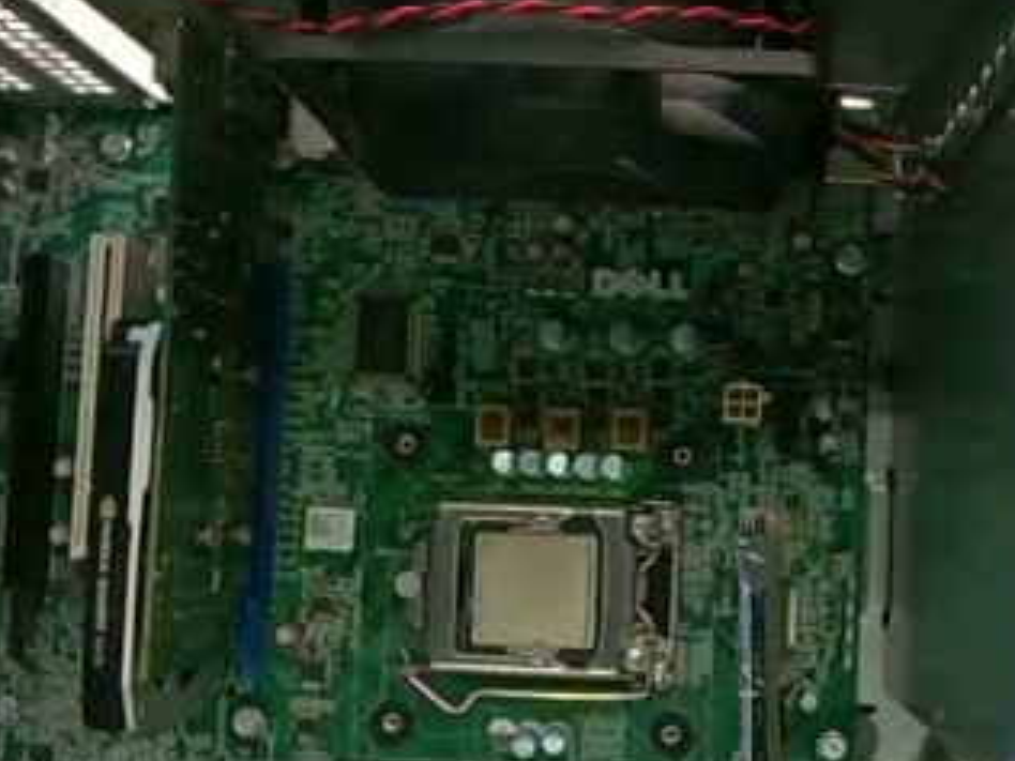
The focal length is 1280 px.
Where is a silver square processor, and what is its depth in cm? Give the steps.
Position in the image: (534, 573)
Edge pixels: (474, 588), (596, 593)
Span in the image = sqrt((596 - 474)^2 + (593 - 588)^2) = 122 px
True span: about 3.2 cm
Depth = focal length * true span / span in the image = 1280 * 3.2 / 122 = 33.6 cm
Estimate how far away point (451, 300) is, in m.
0.35
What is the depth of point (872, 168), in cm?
30.2
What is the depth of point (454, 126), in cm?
25.1
